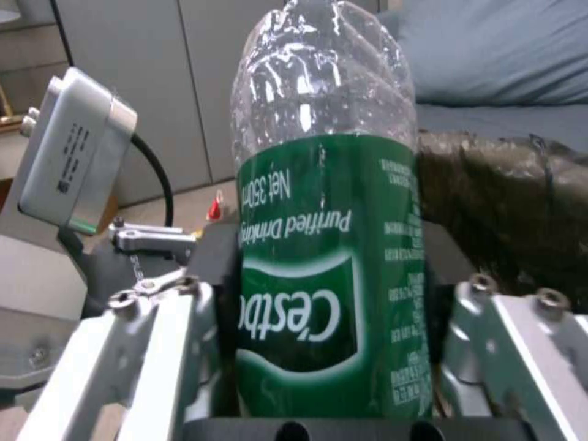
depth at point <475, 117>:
0.63m
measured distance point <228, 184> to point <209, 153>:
0.17m
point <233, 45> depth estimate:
1.56m
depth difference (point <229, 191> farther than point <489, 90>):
0.82m
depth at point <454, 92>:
0.81m
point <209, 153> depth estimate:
1.67m
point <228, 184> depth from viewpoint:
1.67m
